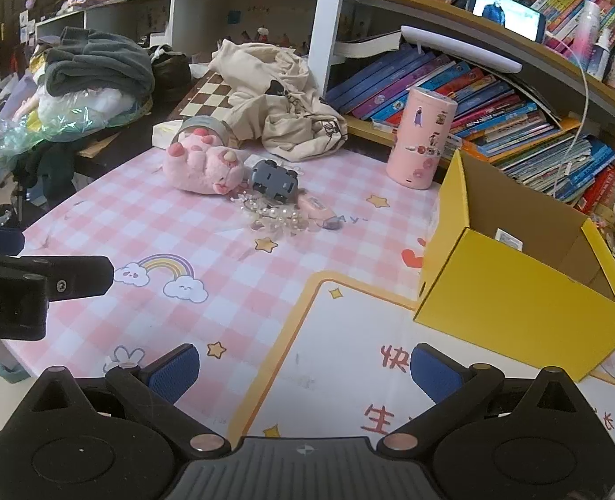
**Any idea how far the grey toy car seen at (x=273, y=182) is from the open yellow box seen at (x=522, y=279) in inches?**
The 3D distance between the grey toy car seen at (x=273, y=182) and the open yellow box seen at (x=522, y=279) comes to 11.5 inches.

**What is the distance between the camera and the pink plush pig seen at (x=203, y=169) in inches?**
The scene depth at the pink plush pig seen at (x=203, y=169) is 15.2 inches.

**Quick one: depth of the open yellow box seen at (x=522, y=279) in inches?**
As far as I can tell, the open yellow box seen at (x=522, y=279) is 9.3 inches from the camera.

**Estimate, in the real 3D scene, the distance from the small pink clip seen at (x=316, y=206) to the tall pink canister seen at (x=422, y=138). Use inches.**
A string stretched from the small pink clip seen at (x=316, y=206) to the tall pink canister seen at (x=422, y=138) would measure 8.8 inches.

**Work out how far the spot at (x=84, y=242) is from the pink plush pig seen at (x=203, y=169). Use inches.**
The real-world distance between the spot at (x=84, y=242) and the pink plush pig seen at (x=203, y=169) is approximately 6.7 inches.

**camera to the spot at (x=349, y=101) distance pls
Use inches.**
The spot at (x=349, y=101) sits 25.2 inches from the camera.

**distance camera the spot at (x=412, y=448)
Use inches.**
From the viewpoint of this photo, the spot at (x=412, y=448) is 2.1 inches away.

**Say the depth of the tall pink canister seen at (x=422, y=138). Use inches.**
The scene depth at the tall pink canister seen at (x=422, y=138) is 18.9 inches.

